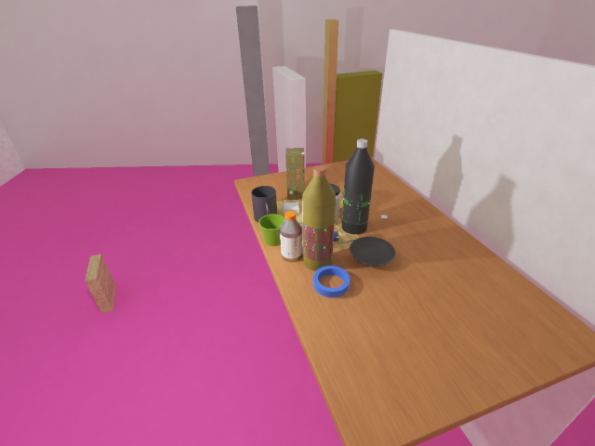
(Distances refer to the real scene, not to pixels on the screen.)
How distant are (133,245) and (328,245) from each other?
2.05 metres

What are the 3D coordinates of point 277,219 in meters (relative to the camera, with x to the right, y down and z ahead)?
(-0.066, -0.011, 1.122)

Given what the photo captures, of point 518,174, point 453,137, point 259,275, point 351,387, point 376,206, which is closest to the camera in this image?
point 351,387

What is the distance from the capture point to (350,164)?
3.350ft

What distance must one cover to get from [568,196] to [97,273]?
210.4cm

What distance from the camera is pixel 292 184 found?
1.29m

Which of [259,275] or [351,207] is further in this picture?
[259,275]

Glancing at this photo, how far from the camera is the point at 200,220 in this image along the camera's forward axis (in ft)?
9.15

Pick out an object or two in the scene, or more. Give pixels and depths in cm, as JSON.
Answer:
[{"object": "bottle", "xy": [357, 190], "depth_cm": 104.5}, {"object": "mug", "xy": [263, 203], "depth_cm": 115.6}, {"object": "cup", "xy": [271, 223], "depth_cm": 113.0}]

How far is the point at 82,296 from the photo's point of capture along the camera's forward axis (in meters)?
2.13

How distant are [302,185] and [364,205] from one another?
0.30 m

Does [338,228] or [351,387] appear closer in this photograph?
[351,387]

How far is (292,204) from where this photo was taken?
125.9 cm

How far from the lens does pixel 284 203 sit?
1265 millimetres

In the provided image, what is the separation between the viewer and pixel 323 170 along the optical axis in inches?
33.40

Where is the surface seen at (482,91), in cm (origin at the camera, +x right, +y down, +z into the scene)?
(54.7, -39.0, 101.2)

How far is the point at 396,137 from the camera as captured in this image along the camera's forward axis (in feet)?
4.82

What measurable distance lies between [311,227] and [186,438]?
117.2 centimetres
